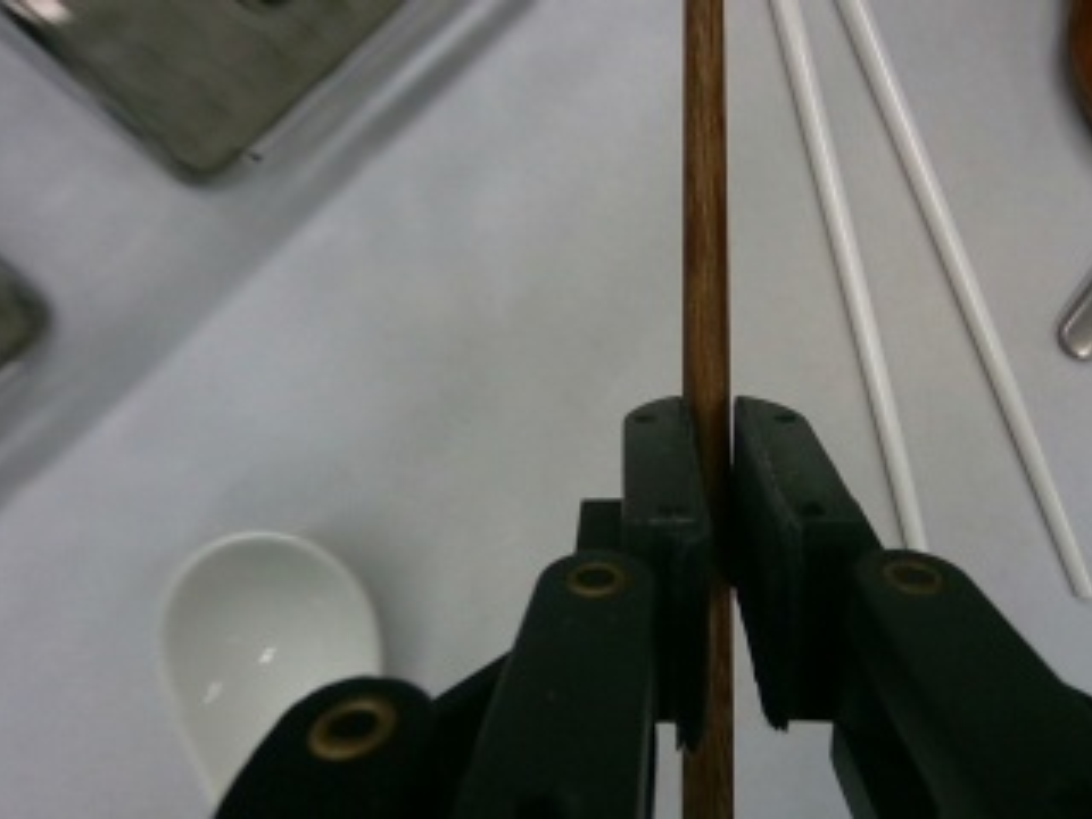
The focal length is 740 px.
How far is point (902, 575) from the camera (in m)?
0.07
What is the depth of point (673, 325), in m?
0.18
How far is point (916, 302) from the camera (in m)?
0.19
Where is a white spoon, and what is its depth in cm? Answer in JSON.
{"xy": [267, 622], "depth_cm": 15.9}
